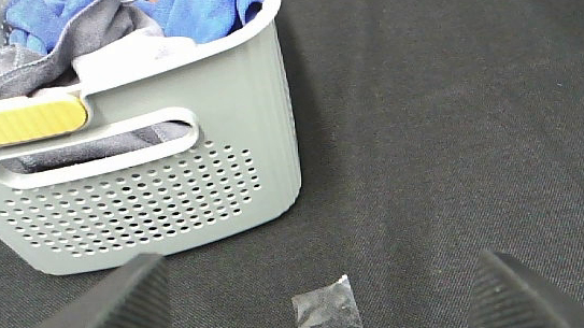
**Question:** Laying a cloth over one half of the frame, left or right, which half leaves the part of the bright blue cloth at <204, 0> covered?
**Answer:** left

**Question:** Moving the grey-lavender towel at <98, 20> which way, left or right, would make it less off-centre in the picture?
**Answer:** right

